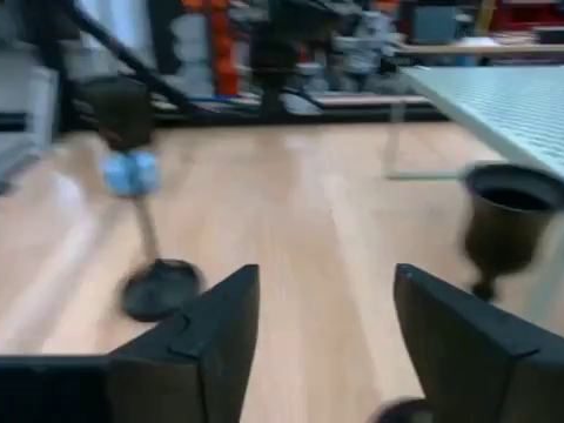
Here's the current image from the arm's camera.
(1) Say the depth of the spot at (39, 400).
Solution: 37 mm
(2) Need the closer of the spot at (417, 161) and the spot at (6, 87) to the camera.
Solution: the spot at (417, 161)
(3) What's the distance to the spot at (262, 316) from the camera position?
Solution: 297 mm
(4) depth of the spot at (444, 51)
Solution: 2089 mm
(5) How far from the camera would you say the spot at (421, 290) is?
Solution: 87 mm
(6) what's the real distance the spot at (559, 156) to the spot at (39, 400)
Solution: 253 mm
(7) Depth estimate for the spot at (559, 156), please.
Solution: 209 mm
